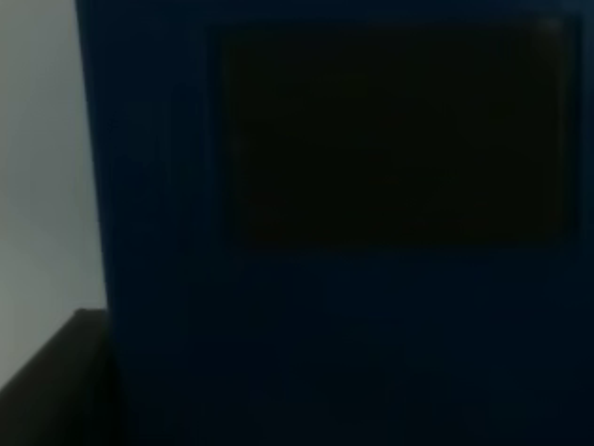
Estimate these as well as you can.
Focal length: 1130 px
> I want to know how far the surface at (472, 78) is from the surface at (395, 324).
About 2.3 cm.
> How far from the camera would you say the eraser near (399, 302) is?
About 9.9 cm.
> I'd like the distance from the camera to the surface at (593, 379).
About 10.0 cm.
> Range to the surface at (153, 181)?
About 9.8 cm.
